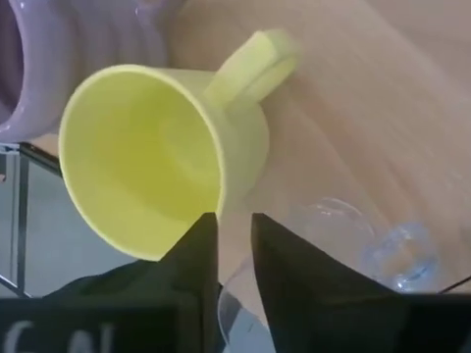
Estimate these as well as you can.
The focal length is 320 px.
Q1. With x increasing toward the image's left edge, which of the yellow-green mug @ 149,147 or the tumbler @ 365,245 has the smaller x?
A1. The tumbler

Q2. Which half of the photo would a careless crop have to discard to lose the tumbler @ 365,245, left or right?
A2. Right

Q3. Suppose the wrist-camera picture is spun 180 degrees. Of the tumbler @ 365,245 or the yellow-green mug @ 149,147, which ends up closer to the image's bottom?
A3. The yellow-green mug

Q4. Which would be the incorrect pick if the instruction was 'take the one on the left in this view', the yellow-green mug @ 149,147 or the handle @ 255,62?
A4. The handle

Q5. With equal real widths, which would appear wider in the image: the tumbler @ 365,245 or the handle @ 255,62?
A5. The handle

